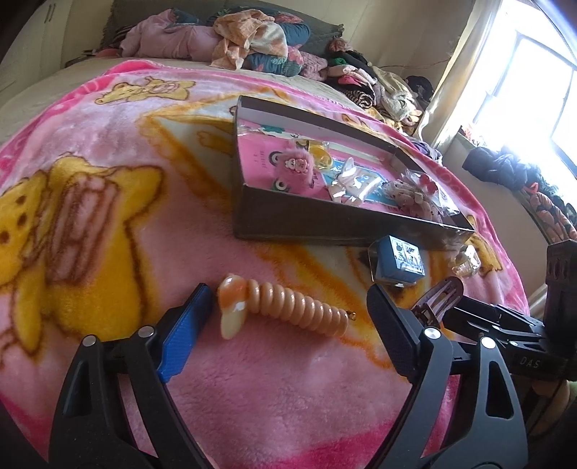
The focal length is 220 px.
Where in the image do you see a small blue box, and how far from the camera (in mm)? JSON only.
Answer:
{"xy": [399, 263], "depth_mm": 141}

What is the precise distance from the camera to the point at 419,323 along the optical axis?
2.94 inches

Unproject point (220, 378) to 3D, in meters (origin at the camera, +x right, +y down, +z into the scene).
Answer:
(-0.031, 0.068, 0.083)

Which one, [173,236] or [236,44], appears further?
[236,44]

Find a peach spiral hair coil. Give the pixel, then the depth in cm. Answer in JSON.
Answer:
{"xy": [289, 302], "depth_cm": 10.8}

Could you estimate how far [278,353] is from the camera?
101 mm

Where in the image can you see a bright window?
[534,90]

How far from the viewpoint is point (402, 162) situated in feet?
1.176

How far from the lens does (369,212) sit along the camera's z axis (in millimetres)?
141

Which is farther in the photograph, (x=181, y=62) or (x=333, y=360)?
(x=181, y=62)

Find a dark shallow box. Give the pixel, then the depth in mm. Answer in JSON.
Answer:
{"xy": [324, 224], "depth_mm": 143}

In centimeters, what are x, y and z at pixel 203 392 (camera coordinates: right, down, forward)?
(-3.8, 7.3, 7.5)

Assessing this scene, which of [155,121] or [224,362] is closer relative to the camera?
[224,362]

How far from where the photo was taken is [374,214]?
0.145 m

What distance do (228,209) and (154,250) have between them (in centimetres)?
6.4

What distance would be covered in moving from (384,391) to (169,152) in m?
0.256

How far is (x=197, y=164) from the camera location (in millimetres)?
184

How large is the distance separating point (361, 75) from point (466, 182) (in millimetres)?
1166

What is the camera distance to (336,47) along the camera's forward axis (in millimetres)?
1432

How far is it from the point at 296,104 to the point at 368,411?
58.5 cm

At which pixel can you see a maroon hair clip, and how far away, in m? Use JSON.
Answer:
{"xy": [438, 299], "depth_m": 0.165}

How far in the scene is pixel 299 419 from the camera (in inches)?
3.15
